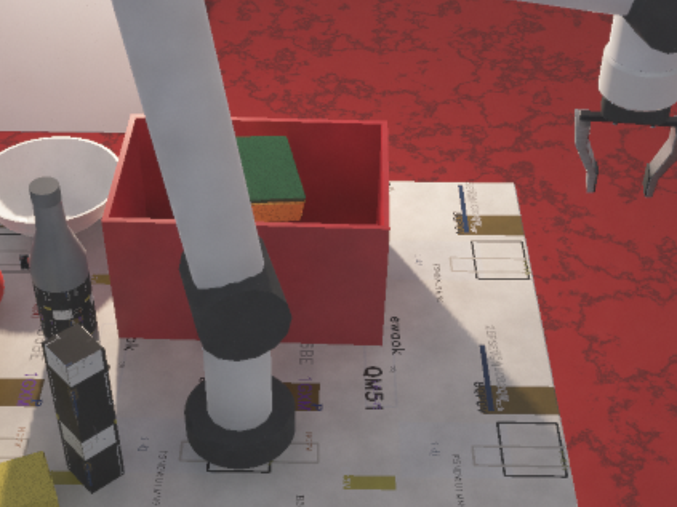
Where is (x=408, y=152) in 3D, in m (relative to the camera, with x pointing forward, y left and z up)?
(2.847, -0.174, 0.250)

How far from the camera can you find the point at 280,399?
118.3 centimetres

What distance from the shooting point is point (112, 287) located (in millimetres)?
1245

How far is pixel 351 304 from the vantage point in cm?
125.5

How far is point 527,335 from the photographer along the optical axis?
4.313 feet

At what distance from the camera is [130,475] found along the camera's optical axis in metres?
1.15

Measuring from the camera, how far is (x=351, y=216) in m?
1.42

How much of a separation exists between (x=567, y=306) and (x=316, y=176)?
1.18m

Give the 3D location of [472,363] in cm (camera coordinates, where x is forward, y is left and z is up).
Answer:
(127.7, -15.0, -12.3)

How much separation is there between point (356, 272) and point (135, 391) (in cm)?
27.2

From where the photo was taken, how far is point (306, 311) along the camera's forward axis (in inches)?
49.72

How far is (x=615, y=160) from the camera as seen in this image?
2.84 metres

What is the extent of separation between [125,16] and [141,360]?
20.55 inches

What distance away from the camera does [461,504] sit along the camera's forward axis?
112.9cm

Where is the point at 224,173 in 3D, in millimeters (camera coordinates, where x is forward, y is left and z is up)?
(945, 94, 66)

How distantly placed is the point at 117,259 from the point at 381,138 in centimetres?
33.8

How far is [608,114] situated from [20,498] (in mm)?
657
